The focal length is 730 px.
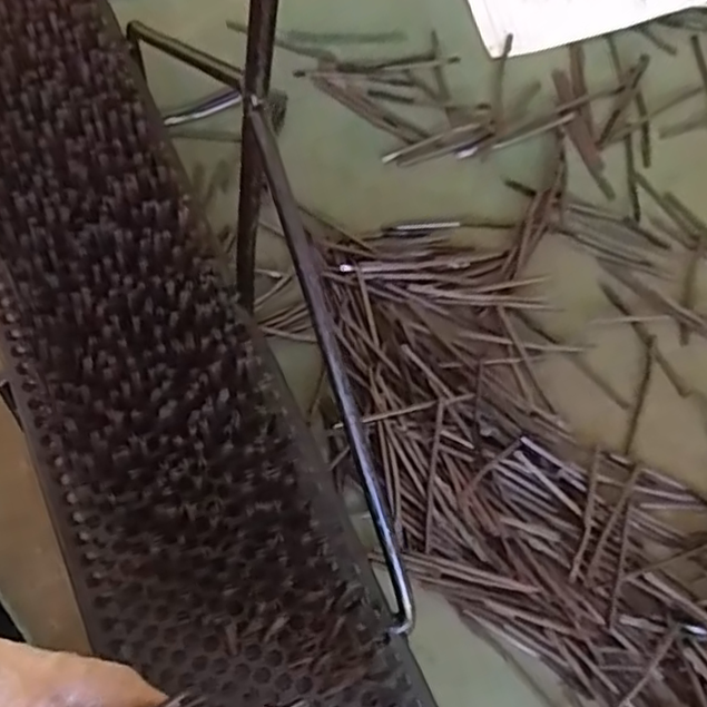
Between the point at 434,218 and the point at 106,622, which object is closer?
the point at 106,622

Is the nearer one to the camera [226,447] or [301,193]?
[226,447]

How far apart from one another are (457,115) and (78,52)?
29.5 cm

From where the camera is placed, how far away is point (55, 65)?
457 mm

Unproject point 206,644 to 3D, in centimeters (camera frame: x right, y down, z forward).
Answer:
(-7.4, 14.7, 34.1)

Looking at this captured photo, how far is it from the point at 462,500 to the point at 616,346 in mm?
167

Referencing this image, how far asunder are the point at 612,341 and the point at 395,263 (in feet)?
0.531

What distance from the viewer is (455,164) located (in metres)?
0.603

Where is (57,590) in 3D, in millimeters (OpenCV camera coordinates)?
(-190, 152, 428)

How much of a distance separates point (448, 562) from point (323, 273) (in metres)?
0.222

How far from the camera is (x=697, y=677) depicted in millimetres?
418

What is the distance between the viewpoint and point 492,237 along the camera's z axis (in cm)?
57.0

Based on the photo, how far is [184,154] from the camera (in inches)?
22.88

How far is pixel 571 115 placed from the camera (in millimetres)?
633

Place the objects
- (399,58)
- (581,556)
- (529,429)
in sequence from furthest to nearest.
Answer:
(399,58)
(529,429)
(581,556)

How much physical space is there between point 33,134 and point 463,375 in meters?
0.309

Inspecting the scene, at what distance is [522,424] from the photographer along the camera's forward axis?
1.641ft

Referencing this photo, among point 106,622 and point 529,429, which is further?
point 529,429

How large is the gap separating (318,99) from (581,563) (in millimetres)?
412

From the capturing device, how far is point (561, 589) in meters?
0.439

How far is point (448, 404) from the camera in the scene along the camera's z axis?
475 mm

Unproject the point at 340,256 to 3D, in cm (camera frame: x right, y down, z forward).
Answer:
(-1.4, -6.5, 54.5)

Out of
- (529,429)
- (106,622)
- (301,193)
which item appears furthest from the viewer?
(301,193)
